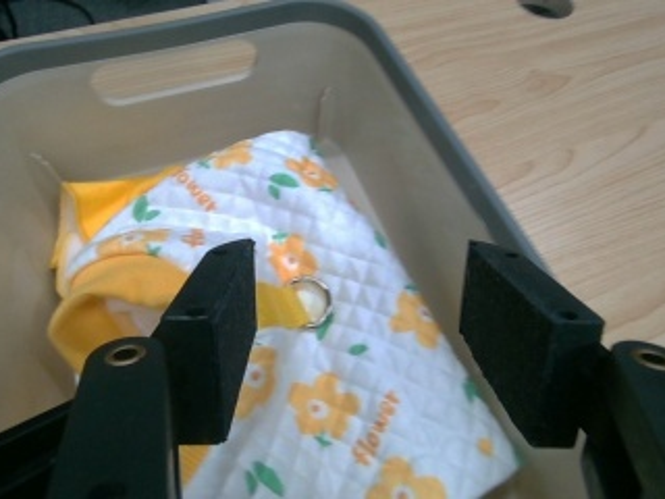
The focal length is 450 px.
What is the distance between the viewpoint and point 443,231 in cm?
20.1

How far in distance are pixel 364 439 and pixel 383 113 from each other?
15.1cm

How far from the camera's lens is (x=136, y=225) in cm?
20.6

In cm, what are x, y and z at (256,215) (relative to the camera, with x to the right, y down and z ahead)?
(-3.8, -1.7, 22.1)

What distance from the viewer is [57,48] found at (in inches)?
7.60

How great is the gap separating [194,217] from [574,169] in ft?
0.796

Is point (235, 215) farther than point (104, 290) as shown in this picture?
Yes

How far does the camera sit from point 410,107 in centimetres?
20.2

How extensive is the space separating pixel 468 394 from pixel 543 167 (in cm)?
17.6

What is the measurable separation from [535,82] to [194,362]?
0.349 m

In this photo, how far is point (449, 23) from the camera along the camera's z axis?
36.8 centimetres

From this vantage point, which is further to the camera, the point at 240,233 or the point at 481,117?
the point at 481,117

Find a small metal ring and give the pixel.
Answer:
(312,302)

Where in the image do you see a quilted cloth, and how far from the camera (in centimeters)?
[343,344], 19.7 centimeters

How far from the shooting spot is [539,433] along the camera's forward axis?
0.076 m

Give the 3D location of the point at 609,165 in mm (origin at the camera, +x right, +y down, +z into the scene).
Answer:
(183, -55, 303)

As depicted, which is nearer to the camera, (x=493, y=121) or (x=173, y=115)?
(x=173, y=115)

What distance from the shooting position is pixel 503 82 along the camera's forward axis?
337 millimetres

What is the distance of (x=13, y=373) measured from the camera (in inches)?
6.37
